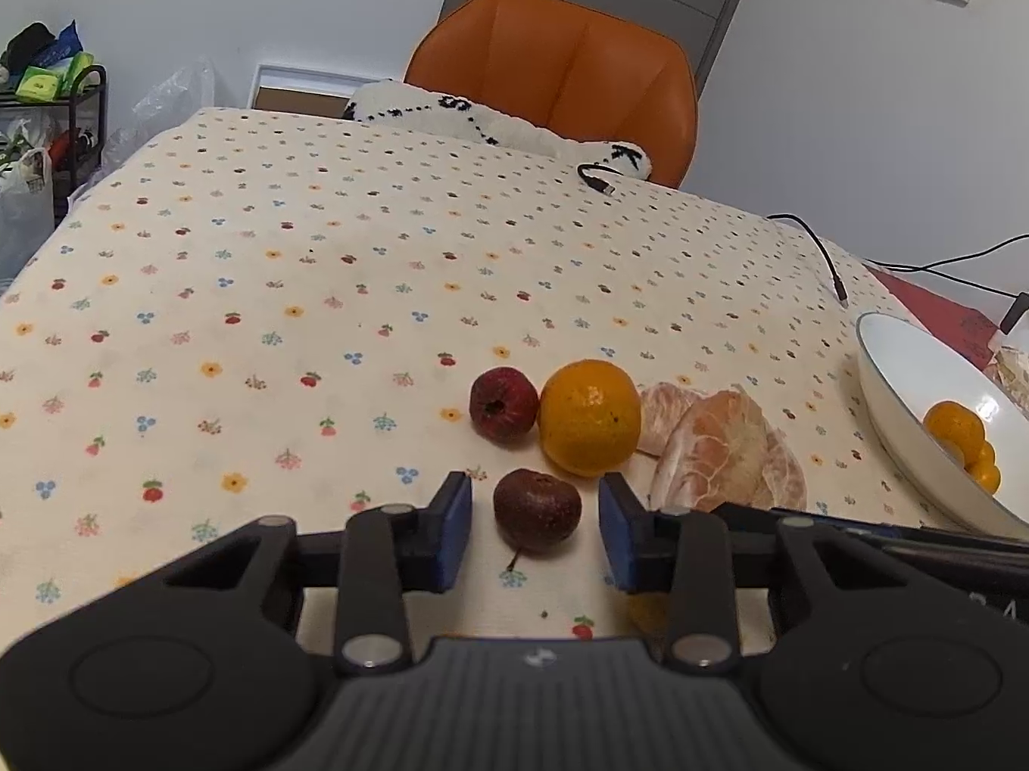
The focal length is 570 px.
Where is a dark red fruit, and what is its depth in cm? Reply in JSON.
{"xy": [537, 511], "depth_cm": 15.5}
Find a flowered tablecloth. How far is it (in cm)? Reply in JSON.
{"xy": [257, 272], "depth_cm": 23.1}
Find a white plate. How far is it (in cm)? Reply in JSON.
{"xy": [916, 370], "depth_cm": 35.2}
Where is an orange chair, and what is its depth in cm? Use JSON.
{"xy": [568, 75], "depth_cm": 87.7}
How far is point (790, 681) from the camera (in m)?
0.051
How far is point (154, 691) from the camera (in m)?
0.043
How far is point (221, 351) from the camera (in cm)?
18.6
